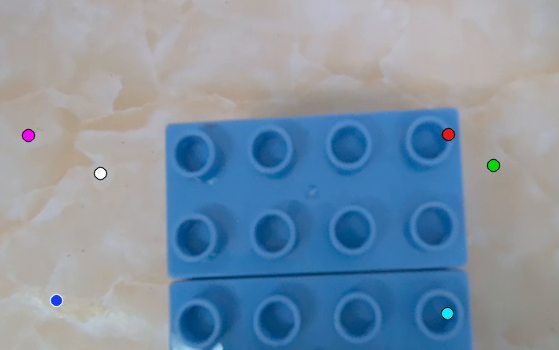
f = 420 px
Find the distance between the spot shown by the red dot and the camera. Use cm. 8.0 cm
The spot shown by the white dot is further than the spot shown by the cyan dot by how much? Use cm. 6.0 cm
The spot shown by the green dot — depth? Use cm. 12.3 cm
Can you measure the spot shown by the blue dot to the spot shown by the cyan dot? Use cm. 11.6 cm
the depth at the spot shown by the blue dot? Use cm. 13.2 cm
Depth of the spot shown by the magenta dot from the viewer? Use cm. 14.3 cm
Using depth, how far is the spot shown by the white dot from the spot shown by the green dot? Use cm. 12.2 cm
